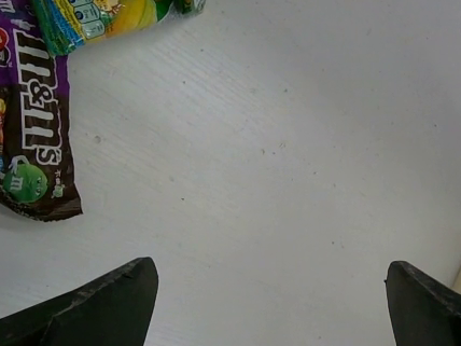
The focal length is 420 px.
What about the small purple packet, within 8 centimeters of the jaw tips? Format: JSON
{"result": false}

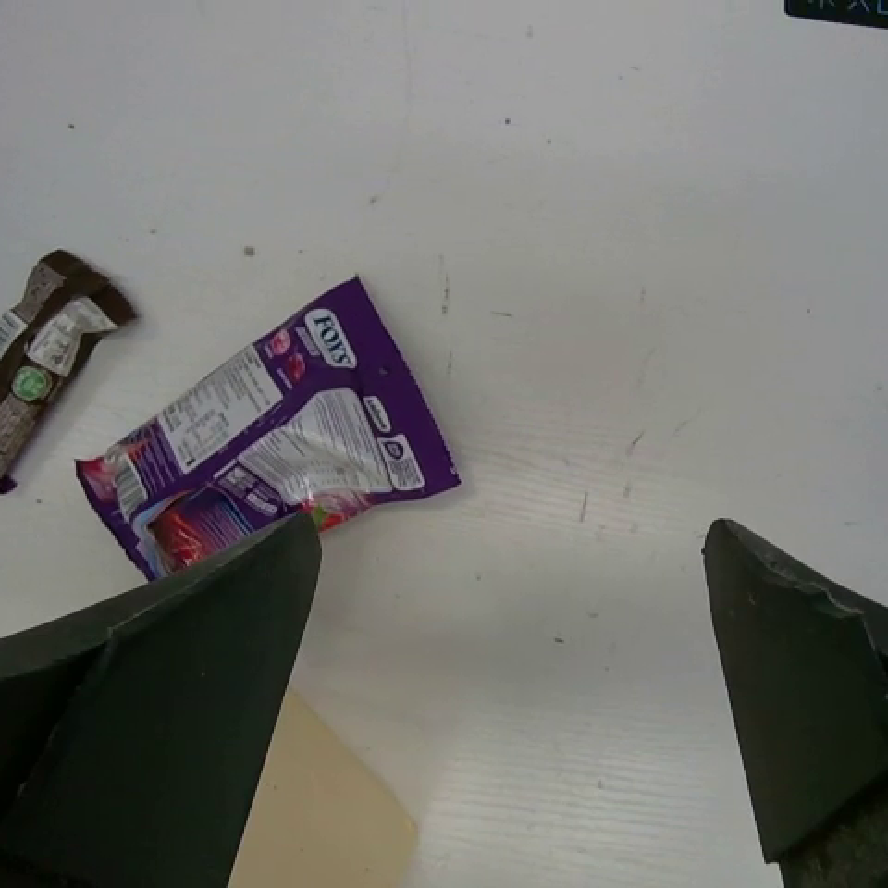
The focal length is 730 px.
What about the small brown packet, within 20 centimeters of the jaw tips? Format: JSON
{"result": false}

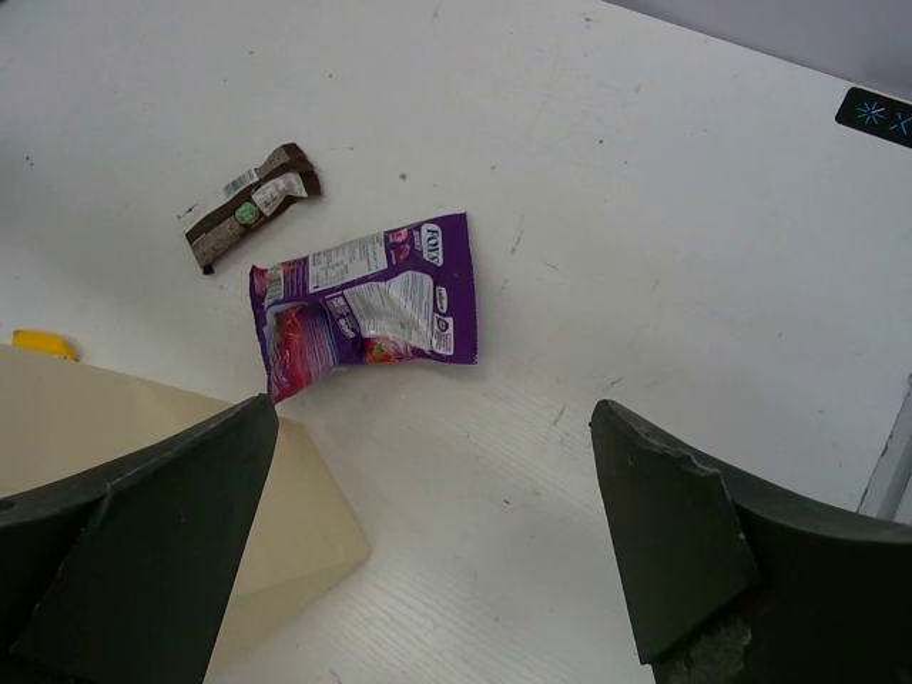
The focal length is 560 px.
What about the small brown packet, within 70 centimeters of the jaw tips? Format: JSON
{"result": true}

